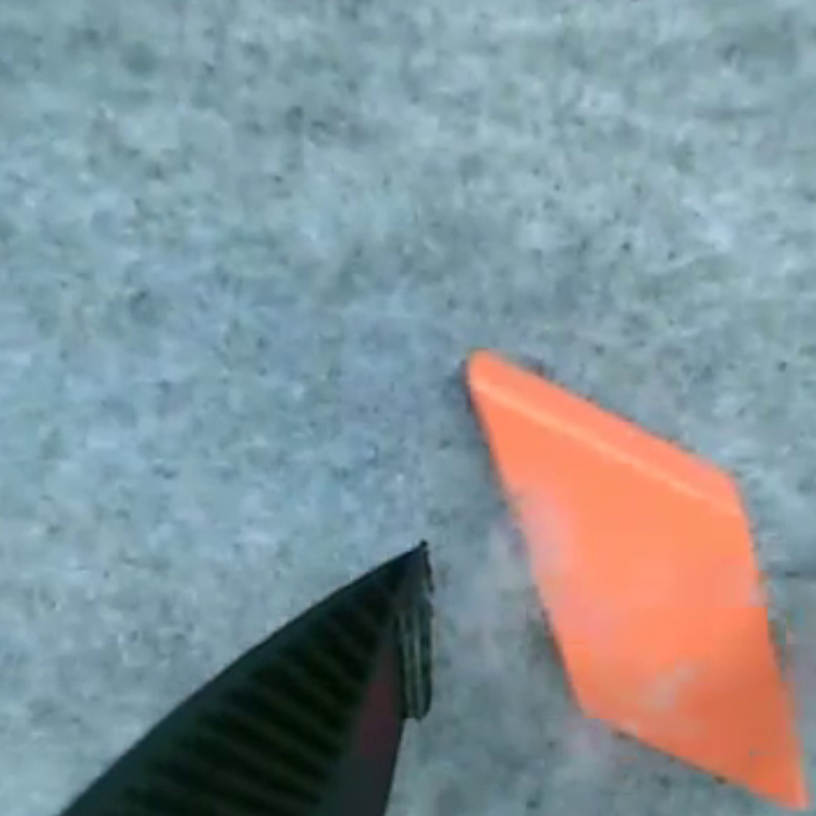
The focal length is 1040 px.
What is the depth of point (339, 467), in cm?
12.5
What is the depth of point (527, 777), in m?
0.15
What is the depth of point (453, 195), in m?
0.11
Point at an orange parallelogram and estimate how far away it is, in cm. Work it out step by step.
Pixel: (638, 573)
Opposite edges: (546, 611), (752, 539)
Span in the image = √((752 − 546)² + (611 − 539)²) = 218 px
True span ≈ 2.6 cm
Depth = focal length × true span ÷ span in the image = 1040 × 2.6 ÷ 218 = 12.4 cm
